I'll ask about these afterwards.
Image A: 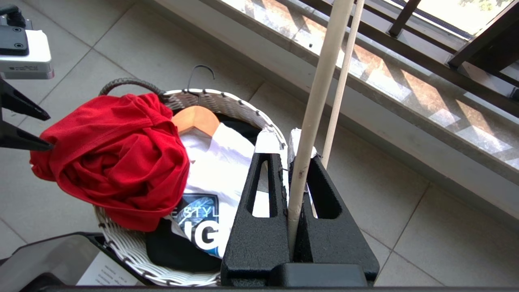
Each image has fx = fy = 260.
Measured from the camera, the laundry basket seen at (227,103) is 523 millimeters away.
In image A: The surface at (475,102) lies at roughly 538 millimeters from the camera.
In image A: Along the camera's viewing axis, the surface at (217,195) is 443 millimeters out.
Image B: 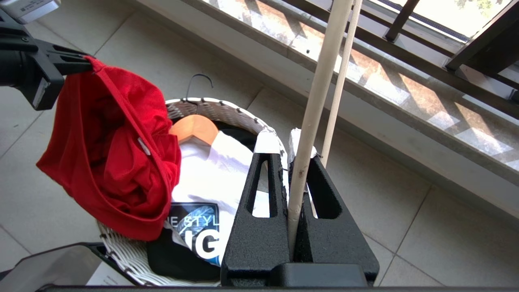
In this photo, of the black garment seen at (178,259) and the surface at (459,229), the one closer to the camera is the black garment seen at (178,259).
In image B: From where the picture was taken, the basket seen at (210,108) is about 526 millimeters away.
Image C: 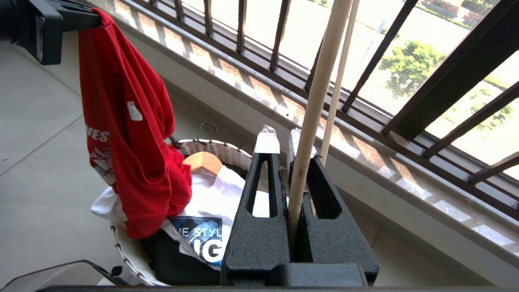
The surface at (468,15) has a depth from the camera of 501 millimeters.
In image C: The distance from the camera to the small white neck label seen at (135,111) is 373 millimeters.
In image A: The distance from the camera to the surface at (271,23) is 613 millimeters.
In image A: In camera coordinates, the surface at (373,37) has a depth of 549 millimeters.
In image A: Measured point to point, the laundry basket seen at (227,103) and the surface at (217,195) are 185 millimeters apart.
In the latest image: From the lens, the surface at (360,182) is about 830 millimeters away.
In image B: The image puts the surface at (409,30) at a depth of 534 millimeters.
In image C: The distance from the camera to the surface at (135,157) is 400 millimeters.
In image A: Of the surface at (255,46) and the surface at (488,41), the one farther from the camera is the surface at (255,46).
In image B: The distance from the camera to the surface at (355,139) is 810 millimeters.
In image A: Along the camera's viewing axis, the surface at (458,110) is 539 millimeters out.
